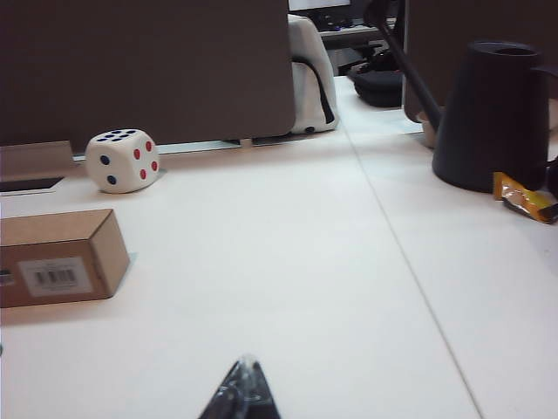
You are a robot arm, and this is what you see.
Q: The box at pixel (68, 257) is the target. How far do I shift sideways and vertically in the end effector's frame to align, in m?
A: 0.192m left, 0.146m down
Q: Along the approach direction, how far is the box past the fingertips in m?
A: 0.220m
